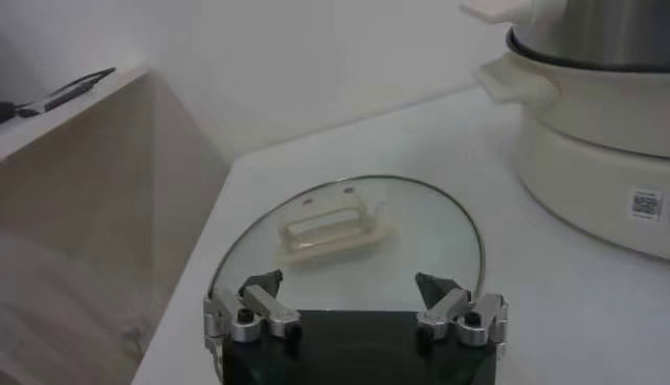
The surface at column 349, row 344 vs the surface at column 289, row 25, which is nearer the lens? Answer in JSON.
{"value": "surface at column 349, row 344"}
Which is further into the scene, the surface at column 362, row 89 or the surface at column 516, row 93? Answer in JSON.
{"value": "surface at column 362, row 89"}
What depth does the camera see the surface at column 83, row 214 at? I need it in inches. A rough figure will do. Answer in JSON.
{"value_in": 30}
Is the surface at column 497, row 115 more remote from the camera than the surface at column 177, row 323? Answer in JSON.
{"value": true}
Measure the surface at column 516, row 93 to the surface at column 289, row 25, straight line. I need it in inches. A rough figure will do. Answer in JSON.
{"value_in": 16}
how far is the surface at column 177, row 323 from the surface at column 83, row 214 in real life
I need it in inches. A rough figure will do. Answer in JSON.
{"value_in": 22}
